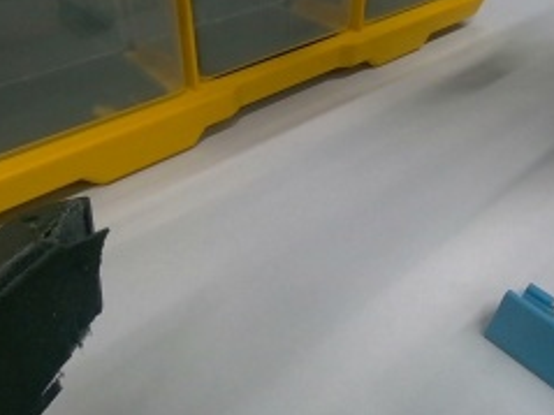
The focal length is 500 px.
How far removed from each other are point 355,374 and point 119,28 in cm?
16.5

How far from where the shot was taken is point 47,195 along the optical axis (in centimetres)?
23.0

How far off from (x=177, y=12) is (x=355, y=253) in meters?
0.133

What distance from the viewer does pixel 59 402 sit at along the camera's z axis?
0.159 m

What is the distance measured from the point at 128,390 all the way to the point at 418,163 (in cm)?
16.6

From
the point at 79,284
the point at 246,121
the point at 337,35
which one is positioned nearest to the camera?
the point at 79,284

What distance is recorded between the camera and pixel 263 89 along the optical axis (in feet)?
0.898

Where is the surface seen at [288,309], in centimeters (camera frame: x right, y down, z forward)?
(0.4, 3.7, 18.4)

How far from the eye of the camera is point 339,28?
30.3 cm

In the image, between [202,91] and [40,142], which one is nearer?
[40,142]

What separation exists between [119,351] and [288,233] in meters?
0.080

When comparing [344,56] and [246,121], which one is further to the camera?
[344,56]

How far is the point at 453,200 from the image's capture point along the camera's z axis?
0.228 m

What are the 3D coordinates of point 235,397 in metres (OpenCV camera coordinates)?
(-0.013, 0.059, 0.160)

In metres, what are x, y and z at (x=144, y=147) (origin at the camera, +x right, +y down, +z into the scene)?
(-0.062, -0.028, 0.239)

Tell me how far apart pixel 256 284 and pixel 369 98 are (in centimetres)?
15.4

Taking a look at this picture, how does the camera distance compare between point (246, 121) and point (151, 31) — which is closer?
point (151, 31)

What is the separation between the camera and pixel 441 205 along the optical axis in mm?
225

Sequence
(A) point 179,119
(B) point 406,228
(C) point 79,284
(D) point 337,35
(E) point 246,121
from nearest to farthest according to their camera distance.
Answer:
(C) point 79,284 → (B) point 406,228 → (A) point 179,119 → (E) point 246,121 → (D) point 337,35

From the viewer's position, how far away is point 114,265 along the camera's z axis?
20.1 cm

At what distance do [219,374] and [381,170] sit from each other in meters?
0.128

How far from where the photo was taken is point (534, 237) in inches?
8.27

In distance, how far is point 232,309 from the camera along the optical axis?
0.605 feet
